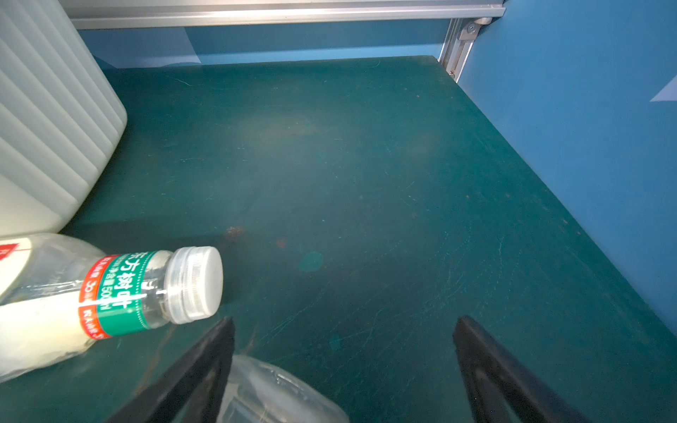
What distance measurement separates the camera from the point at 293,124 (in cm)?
28.1

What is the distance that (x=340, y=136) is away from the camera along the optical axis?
270mm

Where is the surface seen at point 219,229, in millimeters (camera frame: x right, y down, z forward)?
(-100, 27, 195)

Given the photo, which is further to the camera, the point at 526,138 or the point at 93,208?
the point at 526,138

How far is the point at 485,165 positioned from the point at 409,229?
0.12 metres

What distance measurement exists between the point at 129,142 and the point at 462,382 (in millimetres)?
353

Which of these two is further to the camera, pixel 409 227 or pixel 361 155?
pixel 361 155

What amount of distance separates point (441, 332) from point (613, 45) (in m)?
0.28

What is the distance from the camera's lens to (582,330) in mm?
158

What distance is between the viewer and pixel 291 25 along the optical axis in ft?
1.13

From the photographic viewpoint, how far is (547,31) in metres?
0.27

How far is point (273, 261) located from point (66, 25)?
242mm

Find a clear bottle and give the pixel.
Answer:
[271,392]

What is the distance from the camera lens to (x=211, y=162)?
240 millimetres

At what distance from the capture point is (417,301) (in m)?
0.17

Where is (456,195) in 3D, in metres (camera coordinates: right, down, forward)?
(0.110, 0.000, 0.225)

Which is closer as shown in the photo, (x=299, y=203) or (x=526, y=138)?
(x=299, y=203)

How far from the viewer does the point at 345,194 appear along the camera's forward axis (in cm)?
22.2
